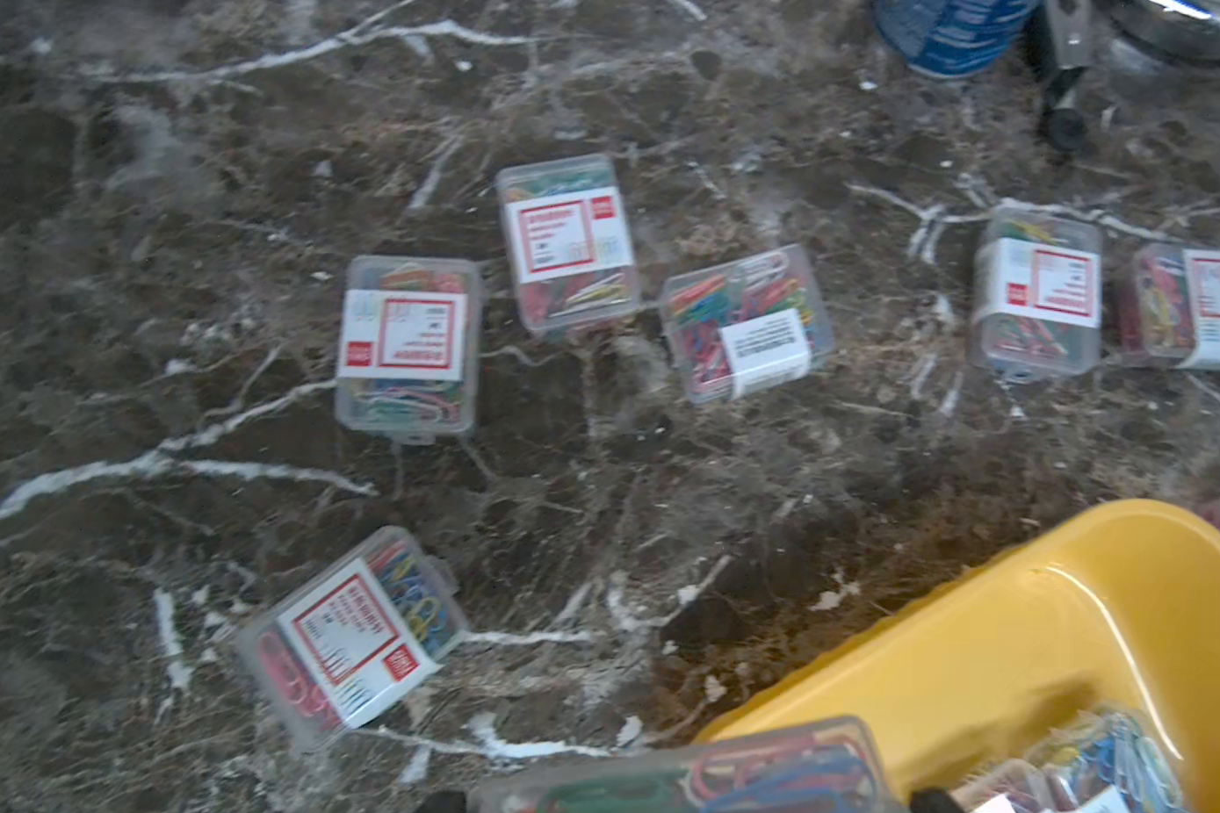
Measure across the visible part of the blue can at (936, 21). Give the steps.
True size ≈ 7.2 cm
Edges: (875, 21), (1025, 21)
Size in pixels = 1025 − 875 = 150 px
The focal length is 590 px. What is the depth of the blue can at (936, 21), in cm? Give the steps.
Depth = focal length × true size / size in pixels = 590 × 7.2 / 150 = 28.3 cm
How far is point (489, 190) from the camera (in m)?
0.283
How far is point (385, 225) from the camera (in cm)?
27.5
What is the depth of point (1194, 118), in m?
0.330
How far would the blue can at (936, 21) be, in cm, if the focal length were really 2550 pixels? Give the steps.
Depth = focal length × true size / size in pixels = 2550 × 7.2 / 150 = 122.4 cm
